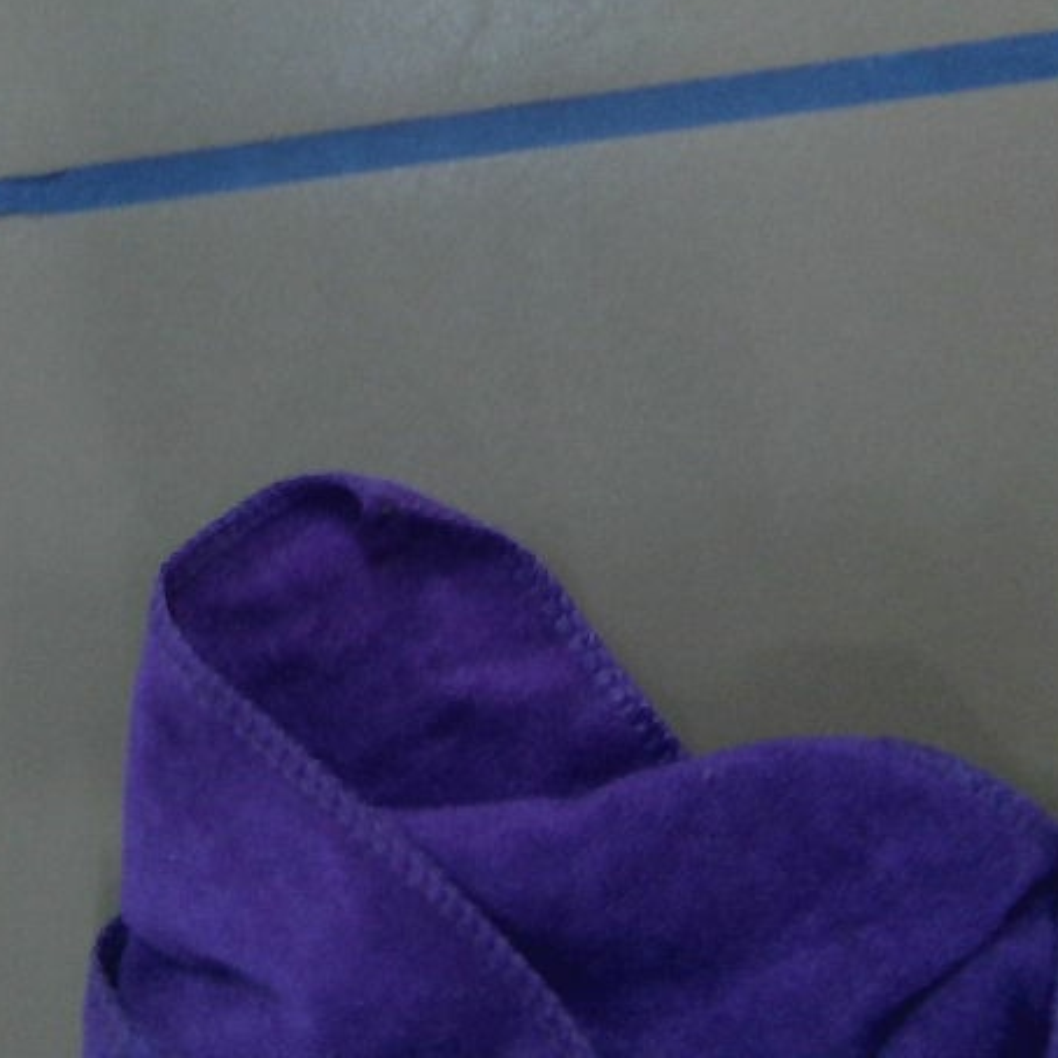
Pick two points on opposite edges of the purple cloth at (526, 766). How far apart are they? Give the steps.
Physical size ≈ 14.7 cm
Opposite edges: (129, 766), (965, 766)
Size in the image = 965 - 129 = 836 px
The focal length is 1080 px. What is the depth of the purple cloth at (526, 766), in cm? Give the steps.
Depth = focal length · physical size / size in the image = 1080 · 14.7 / 836 = 19.0 cm
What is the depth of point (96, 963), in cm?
19.8
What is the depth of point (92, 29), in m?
0.232
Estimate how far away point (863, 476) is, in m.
0.209
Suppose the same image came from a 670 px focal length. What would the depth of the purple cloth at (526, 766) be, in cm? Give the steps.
Depth = focal length · physical size / size in the image = 670 · 14.7 / 836 = 11.8 cm
